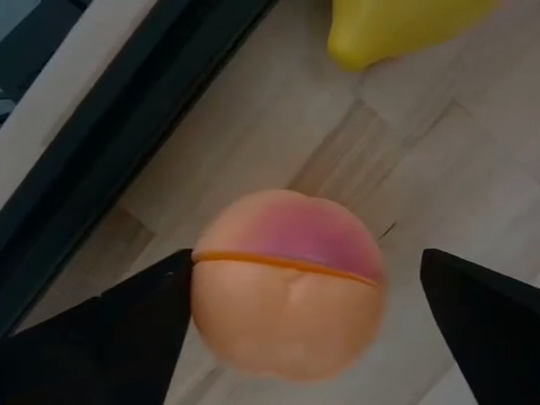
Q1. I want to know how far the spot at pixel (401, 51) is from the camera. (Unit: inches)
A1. approximately 3.7 inches

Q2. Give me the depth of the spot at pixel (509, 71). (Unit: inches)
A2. approximately 4.5 inches

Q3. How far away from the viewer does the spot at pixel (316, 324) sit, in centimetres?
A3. approximately 8.4 centimetres

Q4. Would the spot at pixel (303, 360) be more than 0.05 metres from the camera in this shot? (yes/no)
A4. yes

